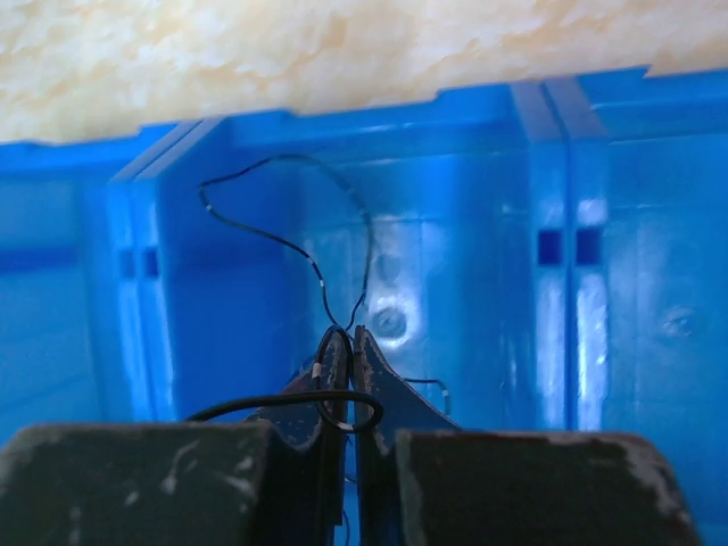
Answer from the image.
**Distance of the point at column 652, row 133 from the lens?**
8.4 inches.

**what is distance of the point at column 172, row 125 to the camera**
8.7 inches.

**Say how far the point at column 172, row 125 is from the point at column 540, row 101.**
6.8 inches.

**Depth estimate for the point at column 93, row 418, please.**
12.4 inches.

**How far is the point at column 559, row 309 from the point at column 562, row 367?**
0.7 inches.

